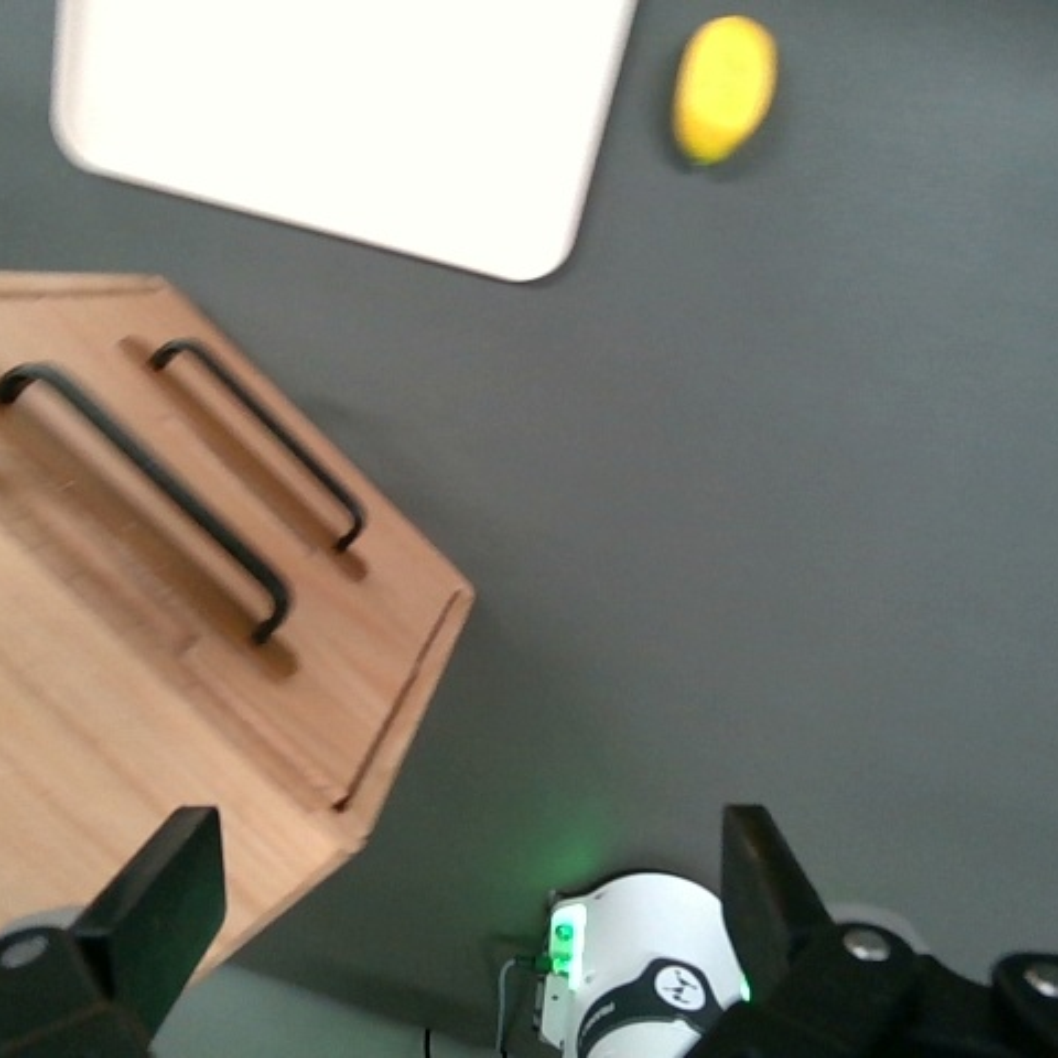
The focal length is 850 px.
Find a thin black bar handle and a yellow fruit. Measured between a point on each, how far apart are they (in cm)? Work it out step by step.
Thin black bar handle: at (9, 386), depth ≈ 38.8 cm
Yellow fruit: at (724, 89), depth ≈ 52.7 cm
Difference across the image ≈ 41.9 cm
Depth difference = 52.7 − 38.8 = 13.9 cm
Total distance = √(difference across the image² + depth difference²) = √(41.9² + 13.9²) = 44.1 cm
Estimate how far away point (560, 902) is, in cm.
74.1
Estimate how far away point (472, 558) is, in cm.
67.5
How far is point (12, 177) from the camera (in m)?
0.625
